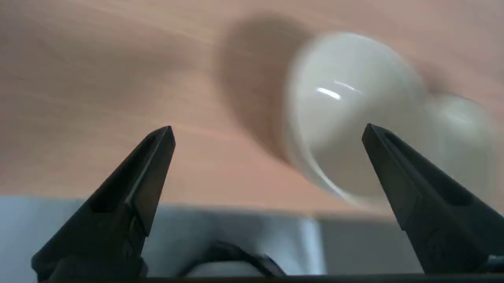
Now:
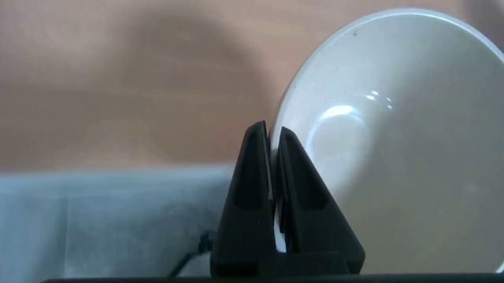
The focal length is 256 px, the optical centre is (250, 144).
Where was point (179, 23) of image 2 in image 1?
[253, 70]
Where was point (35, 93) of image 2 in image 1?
[125, 134]
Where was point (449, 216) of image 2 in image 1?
out of view
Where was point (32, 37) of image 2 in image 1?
[128, 79]
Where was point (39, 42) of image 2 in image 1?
[133, 84]
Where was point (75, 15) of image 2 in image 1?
[164, 58]
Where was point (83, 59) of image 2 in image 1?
[168, 103]
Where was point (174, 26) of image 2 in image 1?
[249, 73]
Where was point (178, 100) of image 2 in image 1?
[246, 149]
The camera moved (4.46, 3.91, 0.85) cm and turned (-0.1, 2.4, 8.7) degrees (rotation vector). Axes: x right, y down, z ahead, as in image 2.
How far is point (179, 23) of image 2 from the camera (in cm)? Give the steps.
Same point in image 1: (253, 70)
Lens distortion: small
Corrected for the turn = (253, 70) rotated by (0.1, -2.4, -8.7) degrees = (231, 71)
Shift in x = 231 - 179 = 52 px
Pixels from centre = 231 - 250 = -19 px
Depth = (focal length * move right - pixels from centre * move ahead) / shift = (256 * 4.46 - (-19) * 0.85) / 52 = (1141.76 - (-16.15)) / 52 = 1157.91 / 52 = 22.3 cm
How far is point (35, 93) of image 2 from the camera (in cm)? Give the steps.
Same point in image 1: (125, 134)
Lens distortion: small
Corrected for the turn = (125, 134) rotated by (0.1, -2.4, -8.7) degrees = (111, 154)
Shift in x = 111 - 35 = 76 px
Pixels from centre = 111 - 250 = -139 px
Depth = (focal length * move right - pixels from centre * move ahead) / shift = (256 * 4.46 - (-139) * 0.85) / 76 = (1141.76 - (-118.15)) / 76 = 1259.91 / 76 = 16.6 cm
